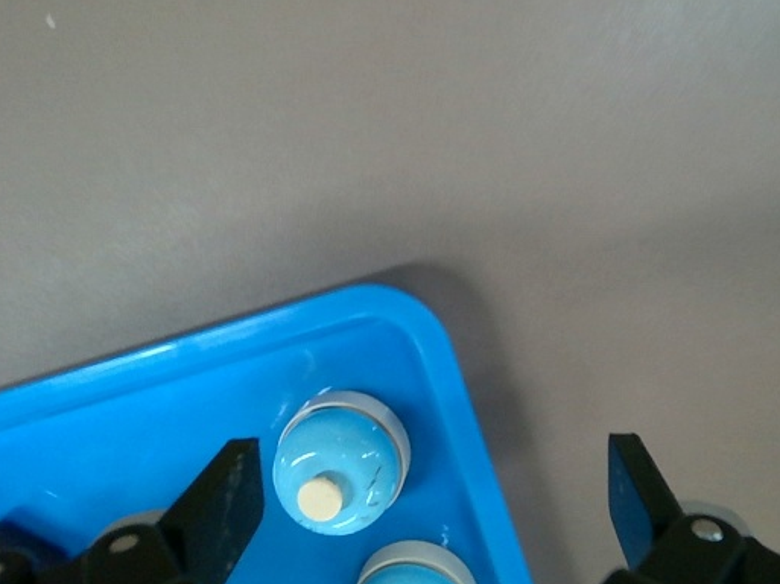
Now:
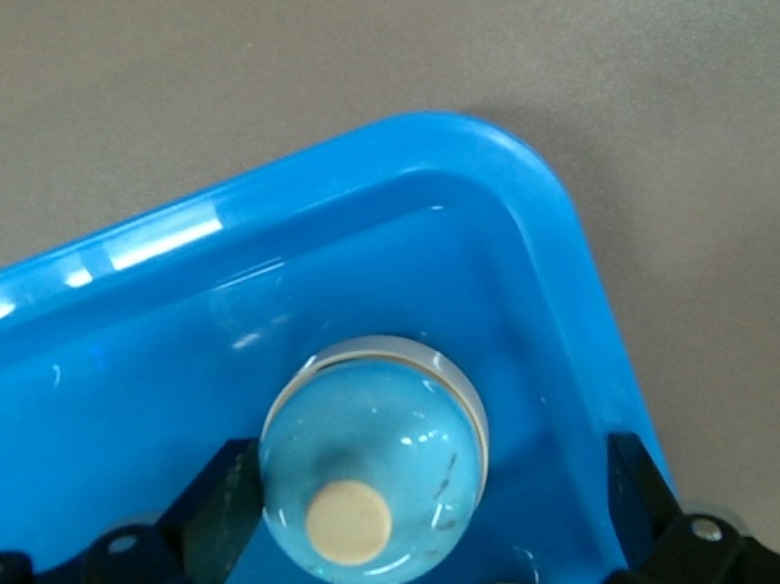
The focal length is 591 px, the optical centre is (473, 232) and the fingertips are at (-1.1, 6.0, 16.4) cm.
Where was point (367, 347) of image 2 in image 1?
[340, 400]
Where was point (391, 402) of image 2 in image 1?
[349, 434]
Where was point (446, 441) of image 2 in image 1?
[377, 458]
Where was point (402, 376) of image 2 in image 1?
[357, 419]
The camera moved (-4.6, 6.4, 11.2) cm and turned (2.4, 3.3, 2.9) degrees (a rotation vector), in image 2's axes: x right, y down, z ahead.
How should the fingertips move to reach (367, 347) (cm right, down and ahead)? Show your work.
In image 1: (340, 400)
Lens distortion: small
Without the rotation = (340, 400) rotated by (-2.4, -3.3, -2.9) degrees = (311, 437)
Disparity in y = 437 - 347 = 90 px
Pixels from centre = 437 - 232 = 205 px
Depth = (focal length * move down - pixels from centre * move ahead) / disparity = (591 * 6.4 - 205 * 11.2) / 90 = (3782.4 - 2296) / 90 = 1486.4 / 90 = 16.5 cm
Right of the camera = (x - centre x) * depth / focal length = (367 - 473) * 16.5 / 591 = -3.0 cm
Down from the camera = (y - centre y) * depth / focal length = (347 - 232) * 16.5 / 591 = 3.2 cm
From the fingertips = (right, down, depth) - fingertips = (-3.0, 3.2, 16.5) - (-1.1, 6.0, 16.4) = (-1.9, -2.8, 0.1) cm
Between the fingers? no
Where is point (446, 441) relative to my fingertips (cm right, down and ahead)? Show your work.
In image 1: (377, 458)
Lens distortion: small
Without the rotation = (377, 458) rotated by (-2.4, -3.3, -2.9) degrees = (352, 495)
Disparity in x = 352 - 446 = -94 px
Pixels from centre = 352 - 473 = -121 px
Depth = (focal length * move right - pixels from centre * move ahead) / disparity = (591 * (-4.6) - (-121) * 11.2) / (-94) = (-2718.6 - (-1355.2)) / (-94) = -1363.4 / (-94) = 14.5 cm
Right of the camera = (x - centre x) * depth / focal length = (446 - 473) * 14.5 / 591 = -0.7 cm
Down from the camera = (y - centre y) * depth / focal length = (441 - 232) * 14.5 / 591 = 5.1 cm
From the fingertips = (right, down, depth) - fingertips = (-0.7, 5.1, 14.5) - (-1.1, 6.0, 16.4) = (0.4, -0.9, -1.9) cm
Between the fingers? maybe
